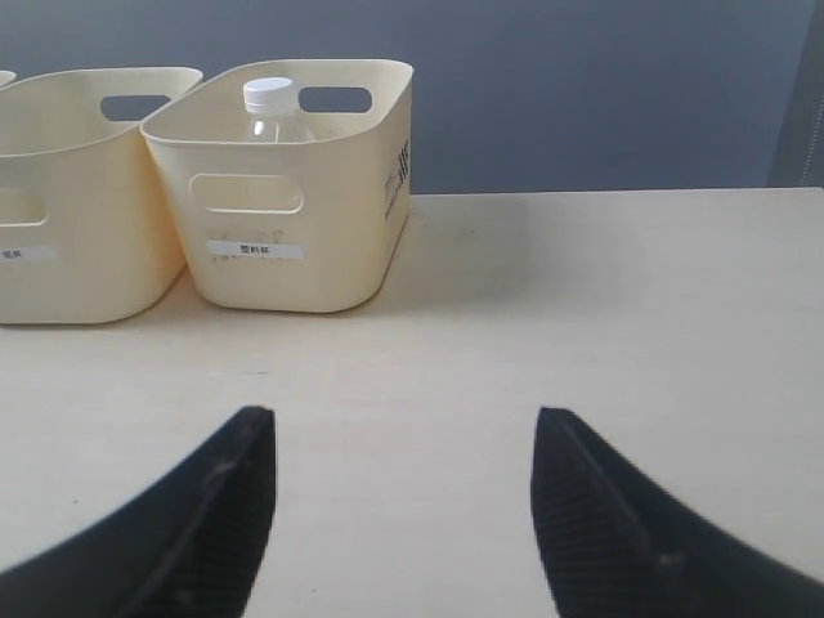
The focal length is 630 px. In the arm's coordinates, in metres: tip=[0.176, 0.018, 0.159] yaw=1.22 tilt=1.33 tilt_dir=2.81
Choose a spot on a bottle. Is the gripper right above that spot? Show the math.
Bottle: at (272, 104)
Going straight down, the gripper lands: below the picture
Offset right in the picture ≈ -0.106 m
Offset up in the picture ≈ 0.388 m
Picture right, in the arm's axes = (cos(yaw), sin(yaw)) = (cos(1.22), sin(1.22)) = (0.344, 0.939)
Picture up, in the arm's axes = (-sin(yaw), cos(yaw)) = (-0.939, 0.344)
Move = offset right × picture right + offset up × picture up = -0.106 × (0.344, 0.939) + 0.388 × (-0.939, 0.344) = (-0.401, 0.034) m
Target = tip + move = (0.176, 0.018) + (-0.401, 0.034) = (-0.225, 0.052) m
Length of the move = √((-0.401)² + 0.034²) = 0.402 m
Lined up (within 0.02 m)? 0.402 ≥ 0.02, so no
